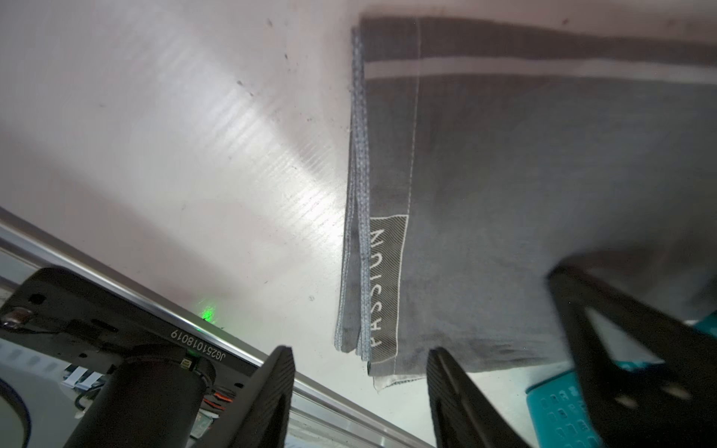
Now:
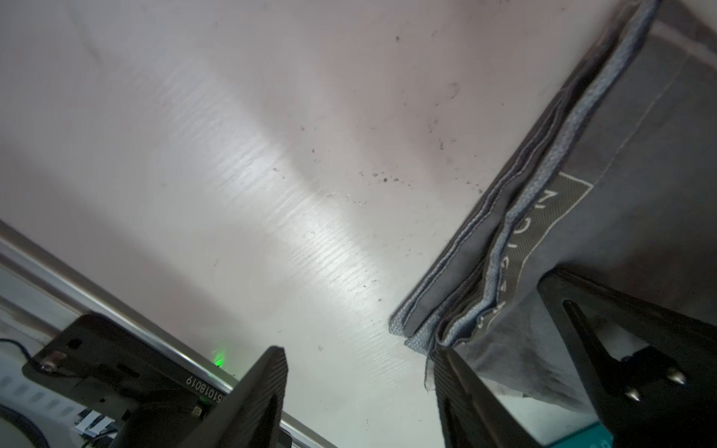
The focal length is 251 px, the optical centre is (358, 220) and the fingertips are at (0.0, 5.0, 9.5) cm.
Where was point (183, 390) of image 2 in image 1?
[169, 344]
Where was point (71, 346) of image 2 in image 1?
[33, 301]
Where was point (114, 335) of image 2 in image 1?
[82, 290]
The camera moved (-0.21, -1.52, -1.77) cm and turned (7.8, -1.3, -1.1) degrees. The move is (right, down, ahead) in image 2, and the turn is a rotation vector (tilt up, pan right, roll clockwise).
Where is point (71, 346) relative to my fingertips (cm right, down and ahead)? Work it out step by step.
Match in image 1: (33, 301)
Lens distortion: small
Without the rotation = (33, 301) rotated by (-7.8, 1.3, 1.1) degrees = (30, 331)
Shift in x = 30 - 71 = -41 px
Pixels from centre = 30 - 358 = -328 px
Depth = (focal length * move right - pixels from centre * move ahead) / shift = (251 * (-0.21) - (-328) * (-1.77)) / (-41) = (-52.71 - 580.56) / (-41) = -633.27 / (-41) = 15.4 cm
Right of the camera: about -17.7 cm
Down from the camera: about 7.3 cm
Offset = (right, down, depth) - fingertips = (-17.7, 7.3, 15.4) - (0.0, 5.0, 9.5) = (-17.7, 2.3, 5.9) cm
Between the fingers? no
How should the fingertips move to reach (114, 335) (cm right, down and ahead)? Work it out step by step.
Match in image 1: (82, 290)
Lens distortion: small
Without the rotation = (82, 290) rotated by (-7.8, 1.3, 1.1) degrees = (80, 321)
Shift in x = 80 - 114 = -34 px
Pixels from centre = 80 - 358 = -278 px
Depth = (focal length * move right - pixels from centre * move ahead) / shift = (251 * (-0.21) - (-278) * (-1.77)) / (-34) = (-52.71 - 492.06) / (-34) = -544.77 / (-34) = 16.0 cm
Right of the camera: about -15.7 cm
Down from the camera: about 6.9 cm
Offset = (right, down, depth) - fingertips = (-15.7, 6.9, 16.0) - (0.0, 5.0, 9.5) = (-15.7, 1.9, 6.5) cm
Between the fingers? no
